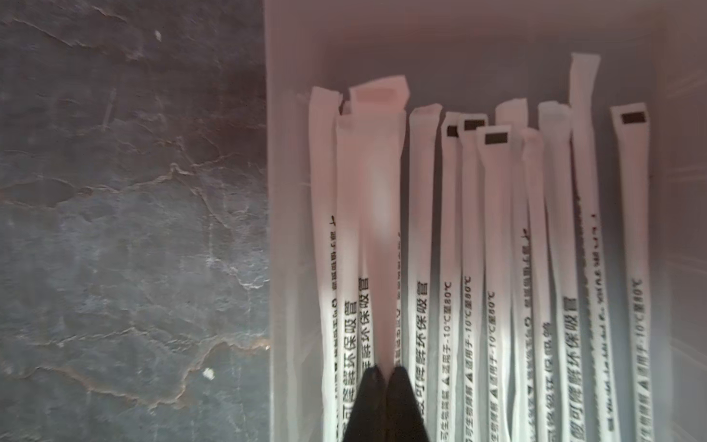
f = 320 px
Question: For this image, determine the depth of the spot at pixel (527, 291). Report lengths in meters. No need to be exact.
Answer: The depth is 0.14 meters.

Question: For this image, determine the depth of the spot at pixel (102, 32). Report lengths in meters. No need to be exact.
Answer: That's 0.21 meters.

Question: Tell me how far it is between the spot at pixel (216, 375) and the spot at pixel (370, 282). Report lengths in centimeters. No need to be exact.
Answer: approx 14 centimeters

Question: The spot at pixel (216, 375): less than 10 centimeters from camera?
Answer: No.

